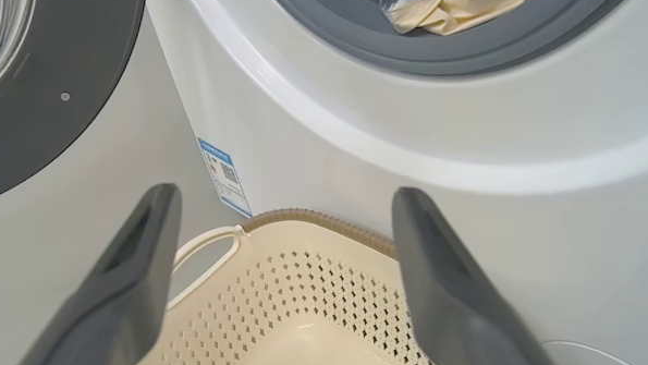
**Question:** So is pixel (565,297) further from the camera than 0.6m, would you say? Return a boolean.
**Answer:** false

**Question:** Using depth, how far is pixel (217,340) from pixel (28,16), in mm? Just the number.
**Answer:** 325

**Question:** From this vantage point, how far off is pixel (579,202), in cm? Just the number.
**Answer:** 30.1

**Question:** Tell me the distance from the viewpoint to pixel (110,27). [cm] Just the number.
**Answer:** 41.8

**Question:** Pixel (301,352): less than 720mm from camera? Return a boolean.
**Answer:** true

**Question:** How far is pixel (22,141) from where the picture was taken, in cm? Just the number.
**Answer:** 44.6

